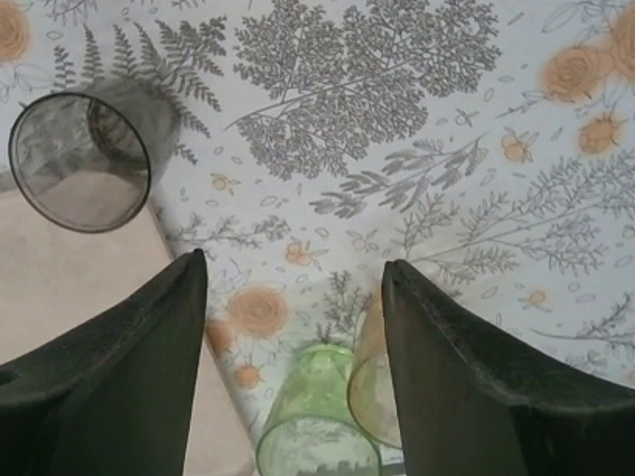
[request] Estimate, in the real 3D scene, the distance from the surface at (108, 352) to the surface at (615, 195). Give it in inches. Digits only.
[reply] 13.3
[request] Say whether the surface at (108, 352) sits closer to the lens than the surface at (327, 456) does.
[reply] yep
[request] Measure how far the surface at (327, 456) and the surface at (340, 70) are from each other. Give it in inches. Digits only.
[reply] 9.1
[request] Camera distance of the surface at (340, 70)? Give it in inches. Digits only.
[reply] 13.3
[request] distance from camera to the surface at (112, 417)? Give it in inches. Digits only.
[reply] 3.0
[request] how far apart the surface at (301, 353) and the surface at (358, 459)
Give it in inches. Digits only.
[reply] 3.3
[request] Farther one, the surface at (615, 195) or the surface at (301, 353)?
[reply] surface at (301, 353)
